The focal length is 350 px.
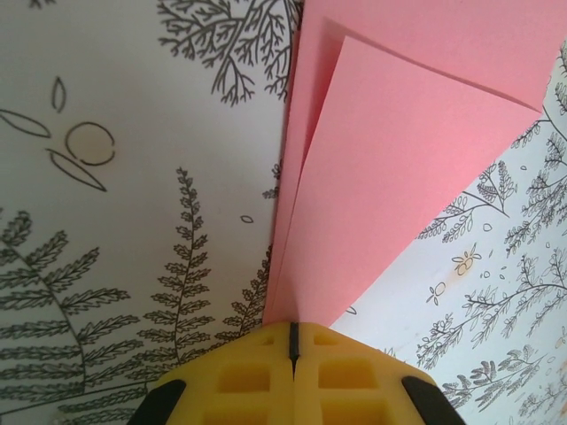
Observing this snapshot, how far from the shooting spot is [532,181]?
14.0 centimetres

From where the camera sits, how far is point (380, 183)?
0.310 ft

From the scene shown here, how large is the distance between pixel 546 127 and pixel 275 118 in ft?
0.392

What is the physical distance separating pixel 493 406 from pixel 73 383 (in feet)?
0.703

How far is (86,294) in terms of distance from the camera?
0.065 metres

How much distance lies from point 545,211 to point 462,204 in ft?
0.216

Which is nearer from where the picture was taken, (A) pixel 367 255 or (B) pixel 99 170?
(B) pixel 99 170

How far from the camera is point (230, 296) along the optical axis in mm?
81

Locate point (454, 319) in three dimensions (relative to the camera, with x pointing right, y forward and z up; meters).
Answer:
(0.068, 0.140, -0.043)

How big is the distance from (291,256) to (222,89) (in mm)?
42

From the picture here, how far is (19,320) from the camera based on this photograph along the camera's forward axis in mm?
60

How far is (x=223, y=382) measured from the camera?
69mm

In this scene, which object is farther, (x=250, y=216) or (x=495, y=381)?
(x=495, y=381)

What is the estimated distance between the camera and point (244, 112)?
0.230 feet

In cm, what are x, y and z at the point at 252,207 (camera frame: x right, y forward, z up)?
(-0.8, 7.7, 0.1)

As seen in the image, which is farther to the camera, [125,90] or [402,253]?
[402,253]

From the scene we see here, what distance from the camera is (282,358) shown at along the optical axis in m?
0.071

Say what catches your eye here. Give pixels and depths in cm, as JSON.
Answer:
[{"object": "paper", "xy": [390, 177], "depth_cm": 9.6}]
